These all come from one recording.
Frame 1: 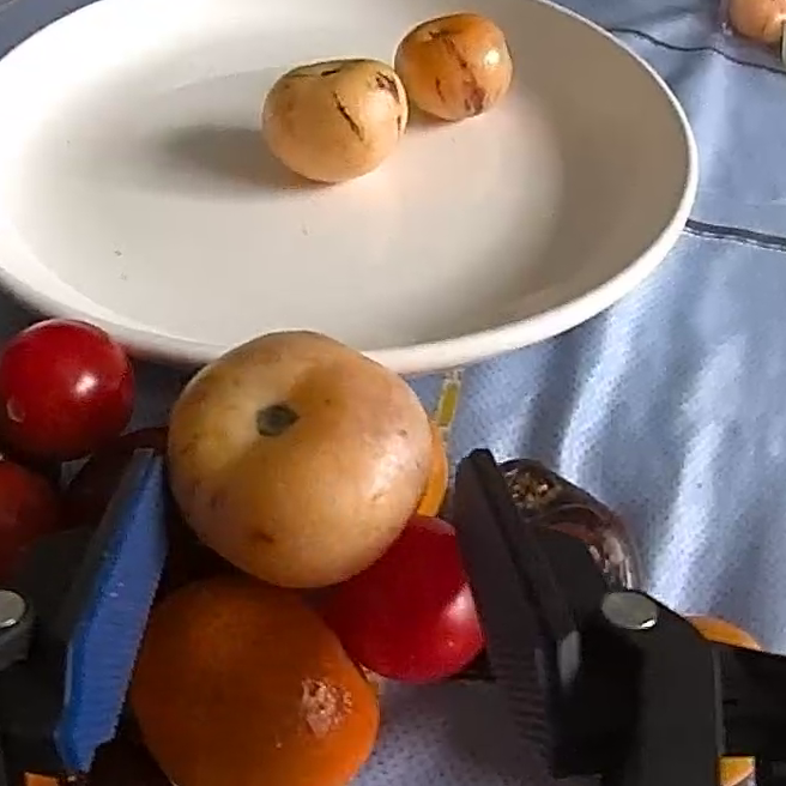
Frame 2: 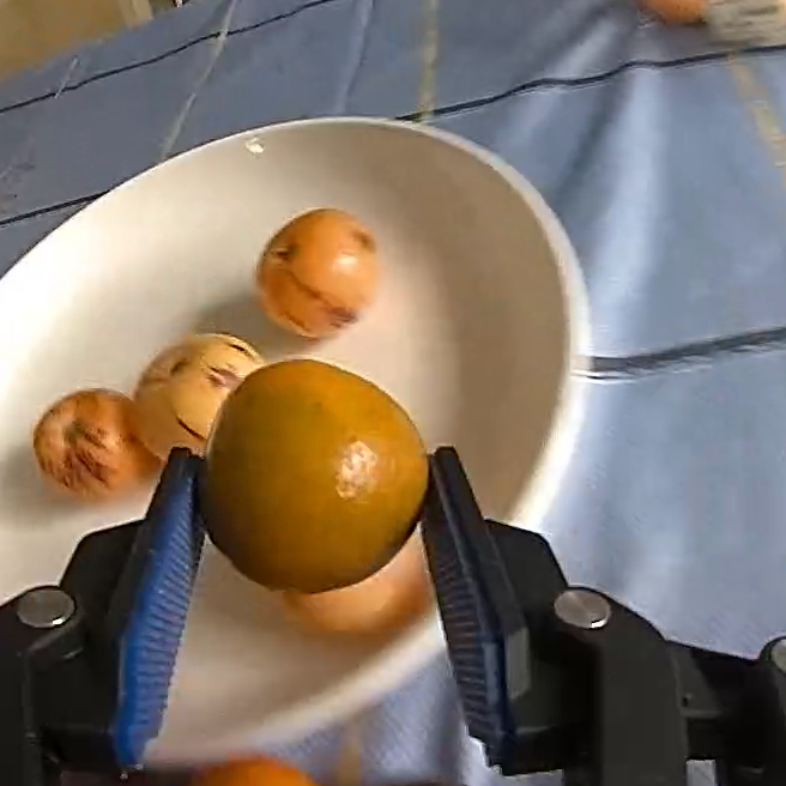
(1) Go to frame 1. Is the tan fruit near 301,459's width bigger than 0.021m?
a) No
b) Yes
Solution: b
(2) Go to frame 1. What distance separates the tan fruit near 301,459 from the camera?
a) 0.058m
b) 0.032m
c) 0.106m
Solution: c
